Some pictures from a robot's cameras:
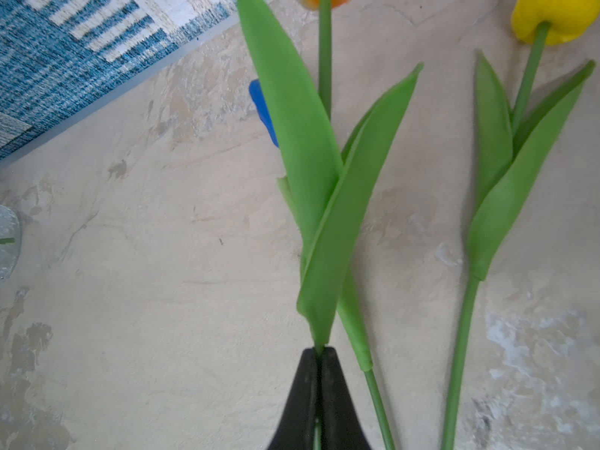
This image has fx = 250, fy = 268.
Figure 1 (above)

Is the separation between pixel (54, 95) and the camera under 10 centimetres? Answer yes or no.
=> No
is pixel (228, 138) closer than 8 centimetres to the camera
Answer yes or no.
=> No
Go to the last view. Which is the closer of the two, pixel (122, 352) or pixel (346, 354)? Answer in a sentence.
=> From the camera's viewpoint, the closer of pixel (122, 352) and pixel (346, 354) is pixel (346, 354).
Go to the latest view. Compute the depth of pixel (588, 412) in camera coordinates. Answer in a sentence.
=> From the lens, pixel (588, 412) is about 10.6 centimetres away.
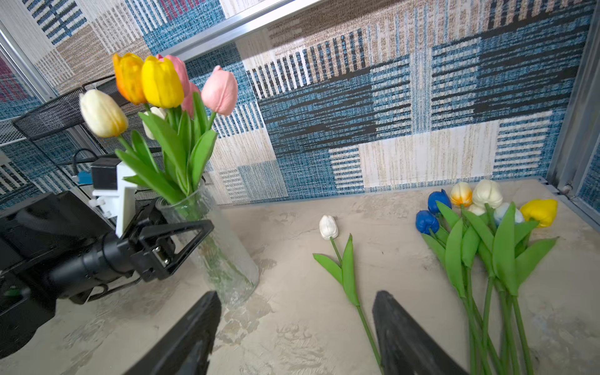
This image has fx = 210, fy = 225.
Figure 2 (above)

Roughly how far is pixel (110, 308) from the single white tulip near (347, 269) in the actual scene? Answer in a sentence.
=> The estimated distance from the single white tulip near (347, 269) to pixel (110, 308) is 50.5 centimetres.
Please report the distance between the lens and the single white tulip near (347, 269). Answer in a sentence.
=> As far as I can tell, the single white tulip near (347, 269) is 32.8 centimetres from the camera.
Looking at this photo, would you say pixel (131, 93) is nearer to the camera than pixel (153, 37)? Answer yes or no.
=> Yes
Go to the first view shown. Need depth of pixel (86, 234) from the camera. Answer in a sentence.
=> The image puts pixel (86, 234) at a depth of 25.1 centimetres.
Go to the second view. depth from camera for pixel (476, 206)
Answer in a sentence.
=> As far as I can tell, pixel (476, 206) is 33.3 centimetres from the camera.
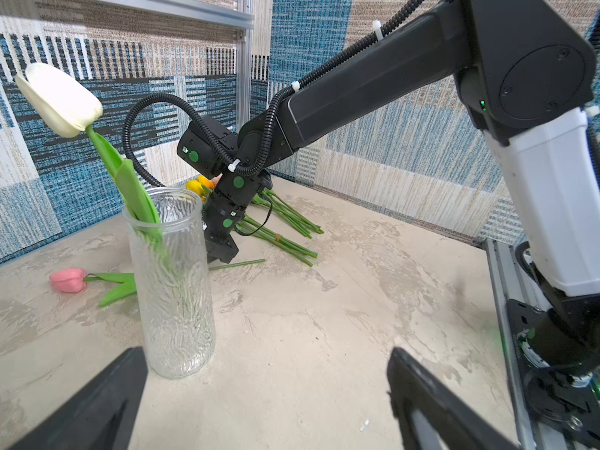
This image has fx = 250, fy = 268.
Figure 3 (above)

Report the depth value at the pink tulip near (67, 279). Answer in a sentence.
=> The range from the camera to the pink tulip near (67, 279) is 33.7 centimetres.
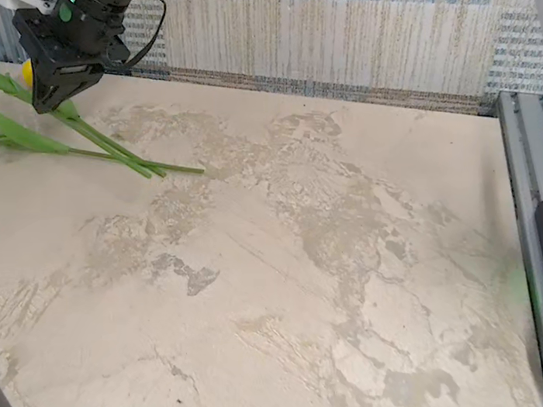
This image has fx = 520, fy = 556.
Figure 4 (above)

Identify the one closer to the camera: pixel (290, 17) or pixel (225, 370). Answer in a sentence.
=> Looking at pixel (290, 17) and pixel (225, 370), what sits nearer the lens is pixel (225, 370).
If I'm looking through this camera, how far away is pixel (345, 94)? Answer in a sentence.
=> Pixel (345, 94) lies at roughly 71.9 centimetres from the camera.
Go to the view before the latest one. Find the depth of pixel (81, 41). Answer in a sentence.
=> The estimated depth of pixel (81, 41) from the camera is 38.6 centimetres.
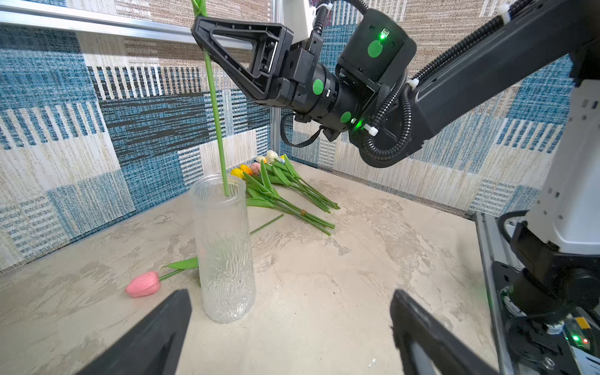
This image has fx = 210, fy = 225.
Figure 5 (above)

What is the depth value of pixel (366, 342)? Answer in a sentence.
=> From the viewpoint of this photo, pixel (366, 342) is 30.4 centimetres away.
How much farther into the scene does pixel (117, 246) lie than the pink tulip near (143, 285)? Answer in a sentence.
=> Along the depth axis, pixel (117, 246) lies beyond the pink tulip near (143, 285) by 9.4 centimetres.
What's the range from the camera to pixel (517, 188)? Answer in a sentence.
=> The distance from the camera to pixel (517, 188) is 54.0 centimetres.
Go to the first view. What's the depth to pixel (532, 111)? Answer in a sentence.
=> In camera coordinates, pixel (532, 111) has a depth of 12.3 centimetres.
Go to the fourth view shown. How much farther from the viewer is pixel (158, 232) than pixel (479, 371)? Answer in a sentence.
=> Seen from the camera, pixel (158, 232) lies further off than pixel (479, 371) by about 9.8 centimetres.
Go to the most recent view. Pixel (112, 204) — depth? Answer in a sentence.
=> As far as I can tell, pixel (112, 204) is 51.1 centimetres from the camera.
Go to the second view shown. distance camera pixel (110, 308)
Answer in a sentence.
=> Relative to the camera, pixel (110, 308) sits at a depth of 44.8 centimetres.
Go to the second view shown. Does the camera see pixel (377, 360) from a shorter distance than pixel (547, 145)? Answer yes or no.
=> Yes
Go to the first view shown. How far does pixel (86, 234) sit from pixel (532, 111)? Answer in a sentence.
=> The vector from pixel (532, 111) to pixel (86, 234) has a length of 34.9 centimetres.
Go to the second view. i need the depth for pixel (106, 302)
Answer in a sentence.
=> Along the camera's viewing axis, pixel (106, 302) is 46.6 centimetres out.
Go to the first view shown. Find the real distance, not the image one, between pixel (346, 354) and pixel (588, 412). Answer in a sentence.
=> The real-world distance between pixel (346, 354) and pixel (588, 412) is approximately 11.2 centimetres.
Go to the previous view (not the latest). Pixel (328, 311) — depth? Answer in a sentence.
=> Measured from the camera, pixel (328, 311) is 41.5 centimetres away.
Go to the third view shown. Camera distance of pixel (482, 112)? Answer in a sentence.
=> Measured from the camera, pixel (482, 112) is 26.2 centimetres away.
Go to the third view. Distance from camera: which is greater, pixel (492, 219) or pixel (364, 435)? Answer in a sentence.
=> When pixel (492, 219) and pixel (364, 435) are compared by camera distance, the farther is pixel (492, 219).
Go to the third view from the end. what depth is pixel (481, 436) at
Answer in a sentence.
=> Relative to the camera, pixel (481, 436) sits at a depth of 6.8 centimetres.
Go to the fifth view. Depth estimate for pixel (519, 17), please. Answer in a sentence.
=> The camera's distance to pixel (519, 17) comes out to 20.3 centimetres.
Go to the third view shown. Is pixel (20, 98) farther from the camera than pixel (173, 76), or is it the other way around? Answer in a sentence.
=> Of pixel (20, 98) and pixel (173, 76), the camera is farther from pixel (173, 76).
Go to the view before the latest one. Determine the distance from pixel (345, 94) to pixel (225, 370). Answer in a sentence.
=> Going straight from pixel (345, 94) to pixel (225, 370) covers 44.6 centimetres.
